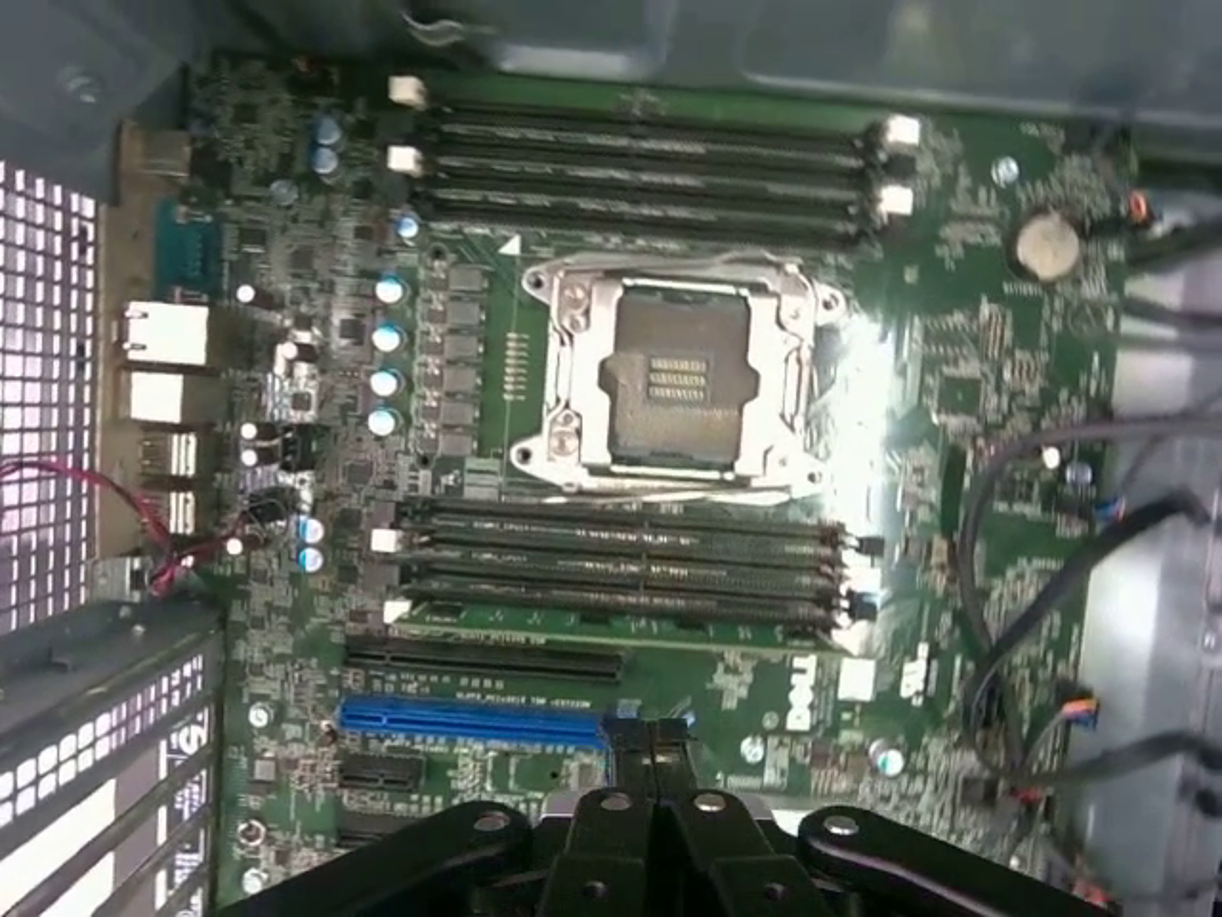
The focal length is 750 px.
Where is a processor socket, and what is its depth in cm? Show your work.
Position in the image: (680, 362)
Edges: (548, 367), (811, 384)
Span in the image = √((811 - 548)² + (384 - 367)²) = 264 px
True span ≈ 8.4 cm
Distance = focal length × true span / span in the image = 750 × 8.4 / 264 = 23.9 cm
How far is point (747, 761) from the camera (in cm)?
25.3
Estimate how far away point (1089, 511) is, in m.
0.246
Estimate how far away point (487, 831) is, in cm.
9.7
